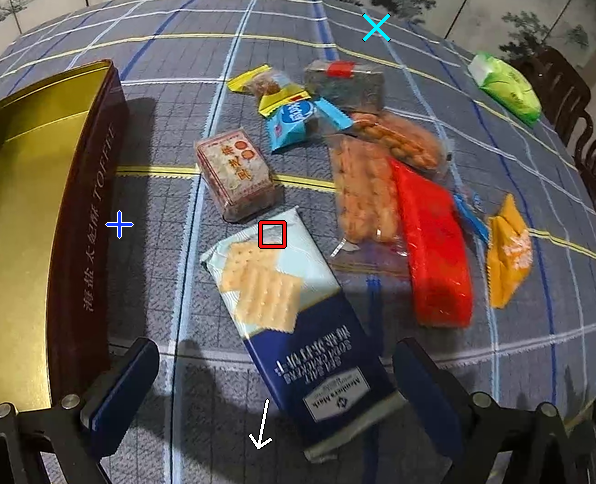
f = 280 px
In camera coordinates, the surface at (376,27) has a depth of 36.9cm.
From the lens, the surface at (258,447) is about 11.0cm away.
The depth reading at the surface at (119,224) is 14.4cm.
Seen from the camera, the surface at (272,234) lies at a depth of 14.3cm.
